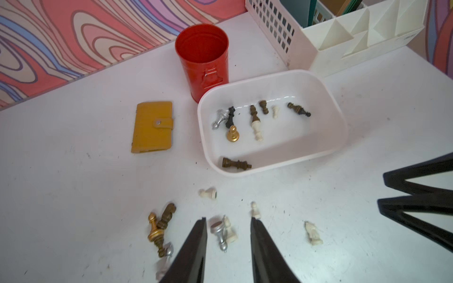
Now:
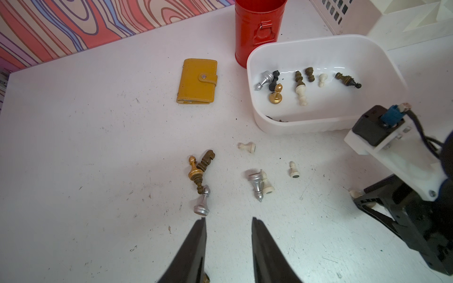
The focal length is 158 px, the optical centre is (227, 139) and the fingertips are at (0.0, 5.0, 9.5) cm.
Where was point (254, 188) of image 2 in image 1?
[218, 238]
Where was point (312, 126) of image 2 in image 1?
[265, 169]
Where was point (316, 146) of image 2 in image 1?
[274, 181]
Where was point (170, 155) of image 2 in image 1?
[129, 214]
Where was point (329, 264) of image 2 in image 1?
out of view
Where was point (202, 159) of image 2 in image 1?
[162, 216]
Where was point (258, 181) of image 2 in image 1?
[220, 232]
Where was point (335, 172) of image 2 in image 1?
[294, 206]
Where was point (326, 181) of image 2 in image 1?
[286, 217]
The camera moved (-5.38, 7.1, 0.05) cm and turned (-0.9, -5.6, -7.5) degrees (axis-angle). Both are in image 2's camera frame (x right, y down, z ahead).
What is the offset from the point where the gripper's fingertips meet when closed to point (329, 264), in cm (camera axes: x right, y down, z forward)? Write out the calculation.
In image 1: out of view, so can't triangulate
Depth by eye ≈ 22.4 cm
Right of the camera ≈ 14.5 cm
Down from the camera ≈ 16.7 cm
Offset = (right, down, depth) − fingertips = (14.5, 16.7, 22.4) − (0.0, 5.0, 9.5) = (14.5, 11.7, 12.9) cm
Would closing now pinch that exact spot? no
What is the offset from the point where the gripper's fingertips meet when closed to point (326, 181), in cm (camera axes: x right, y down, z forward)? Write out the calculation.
In image 1: (286, 217)
Lens distortion: small
Without the rotation = (286, 217) rotated by (0.9, 5.6, 7.5) degrees = (293, 225)
Disparity in y = 225 − 181 = 44 px
Pixels from centre = 225 − 139 = 86 px
Depth = (focal length × move down − pixels from centre × move ahead) / disparity = (158 × 7.1 − 86 × 0.05) / 44 = (1121.8 − 4.3) / 44 = 1117.5 / 44 = 25.4 cm
Right of the camera ≈ 15.9 cm
Down from the camera ≈ 6.3 cm
Offset = (right, down, depth) − fingertips = (15.9, 6.3, 25.4) − (0.0, 5.0, 9.5) = (15.9, 1.3, 15.9) cm
Would closing now pinch that exact spot? no
